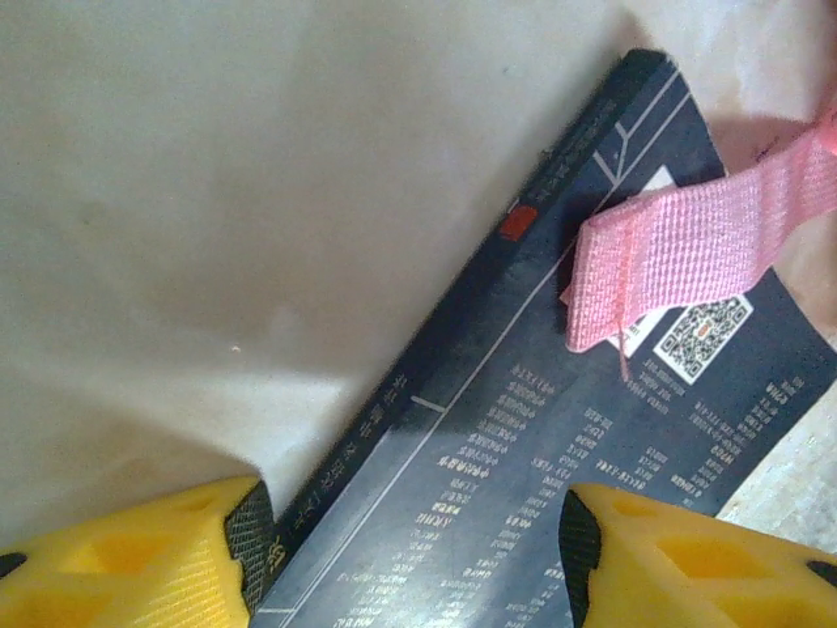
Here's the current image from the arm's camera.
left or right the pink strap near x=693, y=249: right
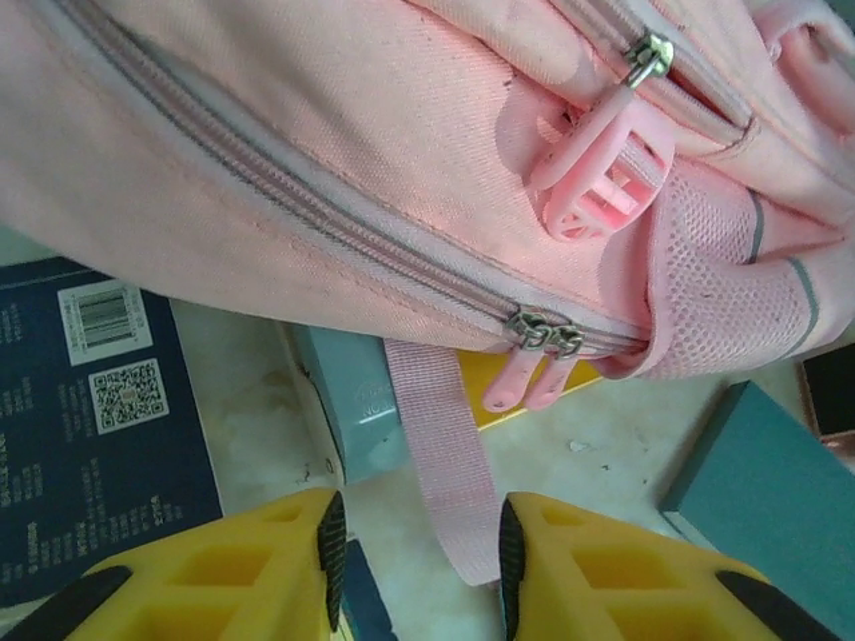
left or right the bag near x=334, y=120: left
